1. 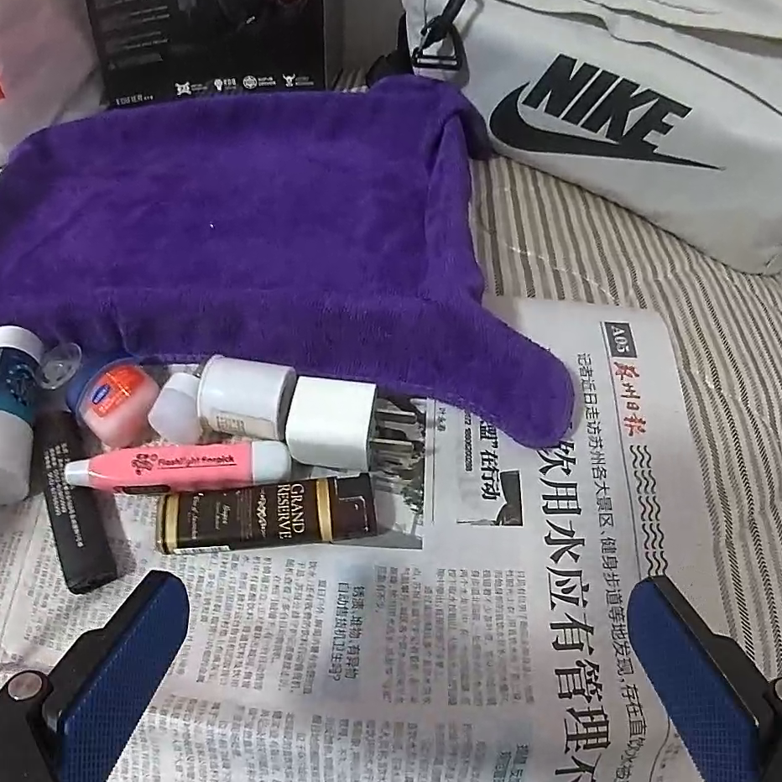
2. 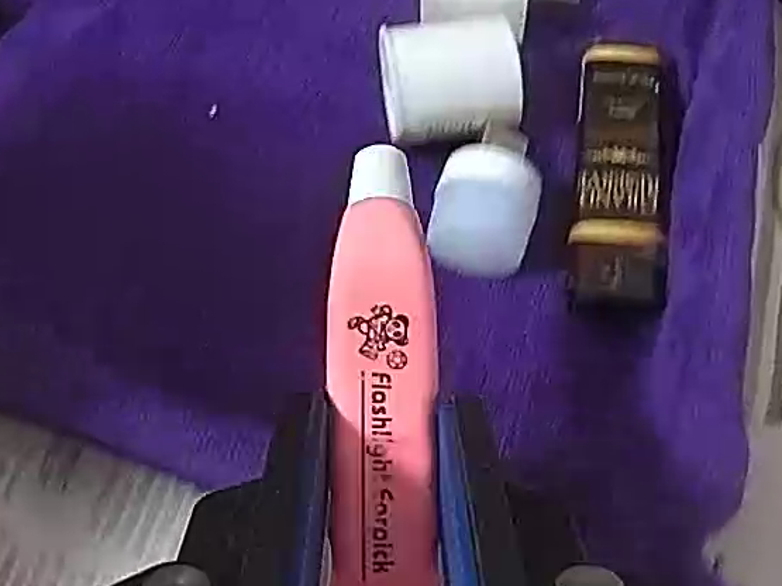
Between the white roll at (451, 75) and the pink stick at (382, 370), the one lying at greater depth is the white roll.
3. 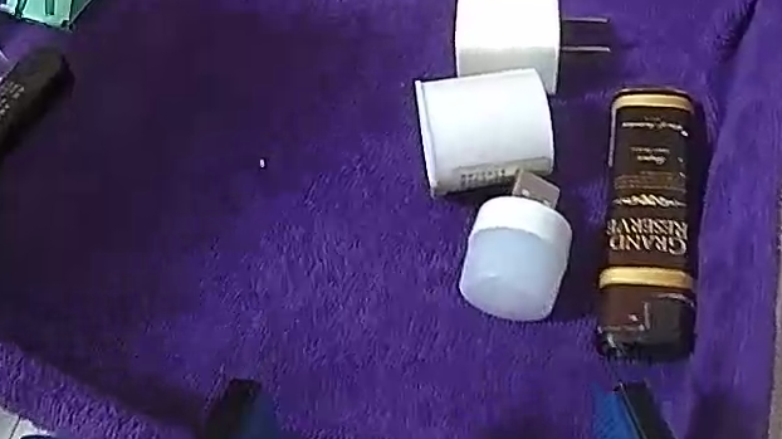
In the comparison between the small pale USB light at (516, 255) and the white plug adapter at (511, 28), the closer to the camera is the small pale USB light.
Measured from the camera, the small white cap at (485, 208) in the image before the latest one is 19 centimeters away.
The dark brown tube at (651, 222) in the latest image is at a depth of 18 centimeters.
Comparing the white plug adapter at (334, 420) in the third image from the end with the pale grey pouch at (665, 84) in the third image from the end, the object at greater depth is the pale grey pouch.
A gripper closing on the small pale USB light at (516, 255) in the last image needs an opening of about 2 centimeters.
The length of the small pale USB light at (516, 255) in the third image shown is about 4 centimeters.
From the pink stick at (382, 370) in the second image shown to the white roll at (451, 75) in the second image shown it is 10 centimeters.
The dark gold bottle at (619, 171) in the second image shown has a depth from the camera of 20 centimeters.
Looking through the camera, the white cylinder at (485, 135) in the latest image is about 19 centimeters away.
